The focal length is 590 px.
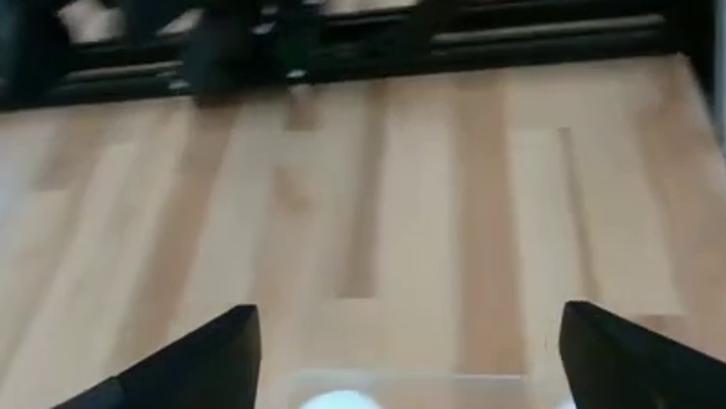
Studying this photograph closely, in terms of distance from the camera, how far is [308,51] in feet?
1.68

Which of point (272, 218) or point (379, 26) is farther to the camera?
point (379, 26)

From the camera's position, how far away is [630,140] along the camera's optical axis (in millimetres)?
419

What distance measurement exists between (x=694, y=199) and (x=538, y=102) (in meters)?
0.14

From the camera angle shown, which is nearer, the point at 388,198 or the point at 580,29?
the point at 388,198

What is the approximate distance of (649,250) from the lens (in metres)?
0.36

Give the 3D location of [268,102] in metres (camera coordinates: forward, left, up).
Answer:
(0.518, 0.082, 0.089)

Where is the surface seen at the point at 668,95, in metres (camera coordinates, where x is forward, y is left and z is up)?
(0.440, -0.229, 0.082)

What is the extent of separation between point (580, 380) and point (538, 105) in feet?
1.28

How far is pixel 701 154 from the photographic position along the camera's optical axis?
1.308 ft

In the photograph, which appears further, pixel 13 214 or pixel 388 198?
pixel 13 214

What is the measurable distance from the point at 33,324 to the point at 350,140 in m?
0.27

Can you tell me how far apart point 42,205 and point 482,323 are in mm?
369

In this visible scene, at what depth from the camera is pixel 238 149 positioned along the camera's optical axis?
0.48m

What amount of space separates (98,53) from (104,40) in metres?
0.02

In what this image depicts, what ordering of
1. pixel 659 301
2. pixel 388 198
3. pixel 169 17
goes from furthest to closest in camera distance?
1. pixel 388 198
2. pixel 659 301
3. pixel 169 17

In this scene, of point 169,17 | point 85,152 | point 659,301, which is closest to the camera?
point 169,17

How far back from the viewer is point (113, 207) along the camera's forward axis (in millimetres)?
466

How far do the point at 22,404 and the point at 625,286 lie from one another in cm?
37.9

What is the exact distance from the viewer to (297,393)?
0.34 m

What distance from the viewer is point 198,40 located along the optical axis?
1.705ft

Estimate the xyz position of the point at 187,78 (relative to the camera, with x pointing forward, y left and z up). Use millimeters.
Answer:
(521, 155, 111)

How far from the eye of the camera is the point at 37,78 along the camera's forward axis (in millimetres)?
285
